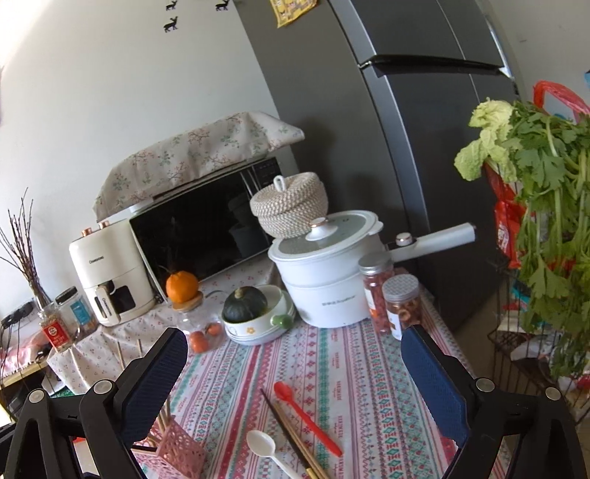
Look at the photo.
Input: width of the dark squash at (246, 303)? Use a full sentence.
Output: The span of the dark squash at (246, 303) from edge to edge is 11 cm.
Input: Along the viewing direction, how far away is the dark squash at (246, 303)? Use a full sentence.
Output: The camera's distance to the dark squash at (246, 303) comes out to 59 cm.
Input: Say the depth of the white spoon at (261, 443). Use a full sentence.
Output: In camera coordinates, the white spoon at (261, 443) has a depth of 33 cm.
